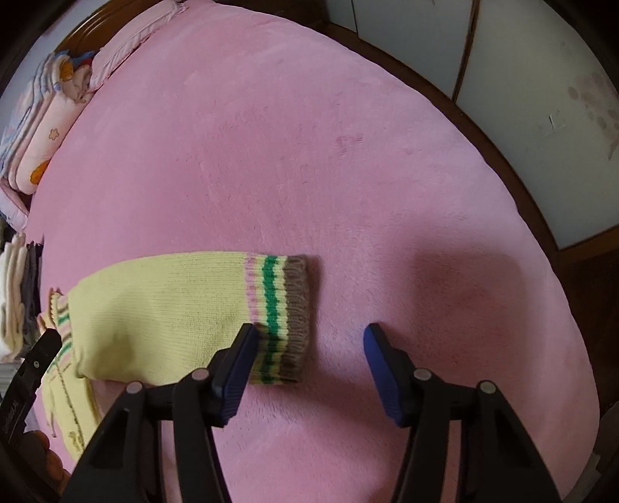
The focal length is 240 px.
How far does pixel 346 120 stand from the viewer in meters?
0.137

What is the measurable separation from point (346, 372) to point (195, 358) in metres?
0.083

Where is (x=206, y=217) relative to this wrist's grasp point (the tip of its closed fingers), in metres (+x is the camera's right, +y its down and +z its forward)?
(-0.071, -0.069, 0.015)

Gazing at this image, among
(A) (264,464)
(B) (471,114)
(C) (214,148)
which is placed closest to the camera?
(A) (264,464)

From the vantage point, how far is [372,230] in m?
0.119

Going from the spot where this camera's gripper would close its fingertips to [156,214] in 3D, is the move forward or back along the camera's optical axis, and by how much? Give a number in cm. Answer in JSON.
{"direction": "forward", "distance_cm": 3.2}

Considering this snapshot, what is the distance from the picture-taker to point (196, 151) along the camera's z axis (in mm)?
164

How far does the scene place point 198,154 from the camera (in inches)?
6.38

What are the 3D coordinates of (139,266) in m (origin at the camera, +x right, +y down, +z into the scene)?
(-0.128, 0.000, 0.144)

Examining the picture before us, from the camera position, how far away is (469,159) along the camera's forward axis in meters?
0.117

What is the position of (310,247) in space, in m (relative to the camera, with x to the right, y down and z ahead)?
(0.000, -0.010, 0.123)

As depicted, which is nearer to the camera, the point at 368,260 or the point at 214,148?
the point at 368,260

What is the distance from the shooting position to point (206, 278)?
0.124 m

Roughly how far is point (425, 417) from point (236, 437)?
0.113 metres

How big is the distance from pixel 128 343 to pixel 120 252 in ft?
0.293

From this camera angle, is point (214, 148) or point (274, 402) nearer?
point (274, 402)

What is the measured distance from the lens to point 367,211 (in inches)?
4.78

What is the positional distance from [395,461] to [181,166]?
0.835 ft

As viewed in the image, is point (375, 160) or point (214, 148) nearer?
point (375, 160)

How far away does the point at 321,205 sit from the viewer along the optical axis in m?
0.128

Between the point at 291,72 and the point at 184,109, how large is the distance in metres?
0.123

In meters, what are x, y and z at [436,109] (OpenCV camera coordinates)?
(0.093, -0.116, 0.128)

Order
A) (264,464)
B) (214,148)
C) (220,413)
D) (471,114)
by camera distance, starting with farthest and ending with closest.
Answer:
(471,114)
(214,148)
(264,464)
(220,413)

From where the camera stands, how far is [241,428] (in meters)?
0.111

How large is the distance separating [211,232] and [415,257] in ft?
0.395

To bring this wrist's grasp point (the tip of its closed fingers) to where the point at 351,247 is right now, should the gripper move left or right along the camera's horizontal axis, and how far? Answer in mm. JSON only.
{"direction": "right", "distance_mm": 20}

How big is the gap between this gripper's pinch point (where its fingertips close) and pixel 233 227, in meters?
0.077
